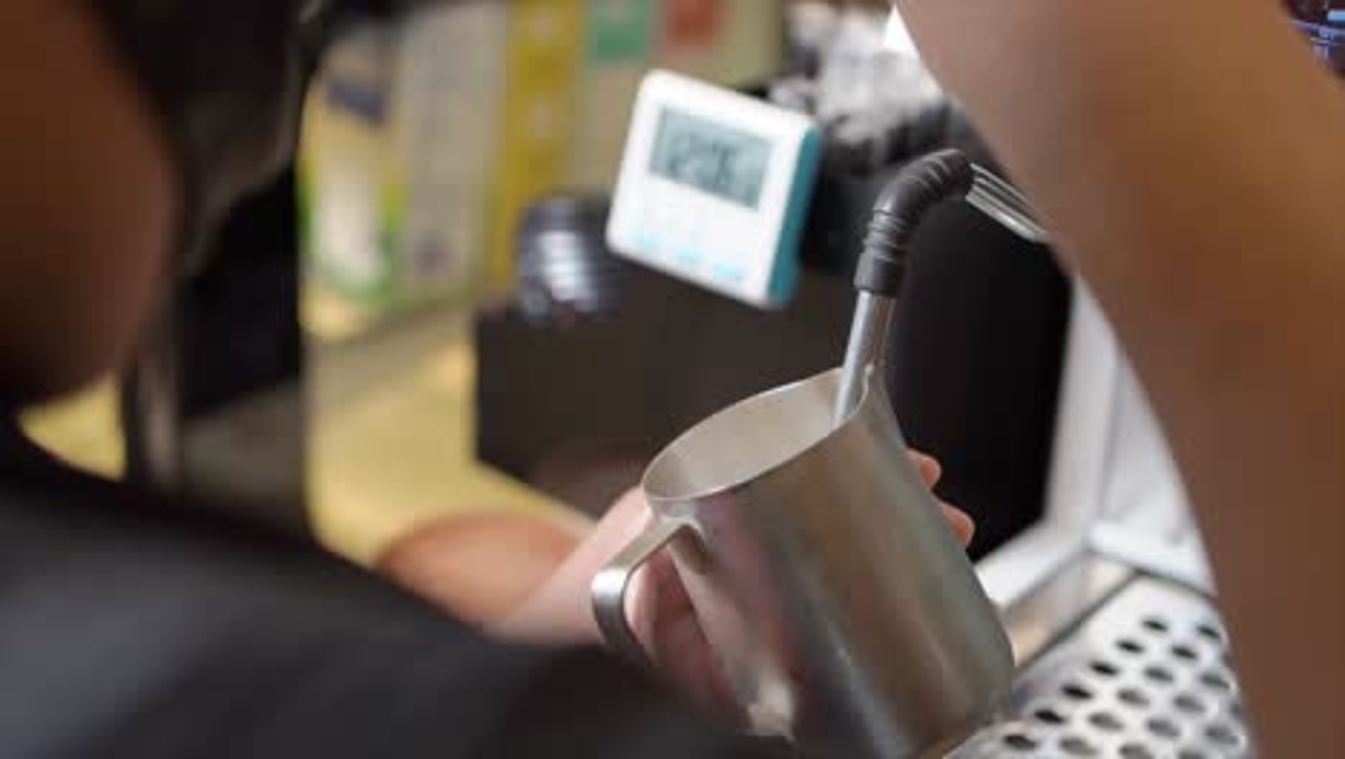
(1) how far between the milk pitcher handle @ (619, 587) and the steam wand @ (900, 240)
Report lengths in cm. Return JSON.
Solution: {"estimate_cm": 15.2}
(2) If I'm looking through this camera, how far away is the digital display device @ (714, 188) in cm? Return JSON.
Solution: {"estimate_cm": 105.8}
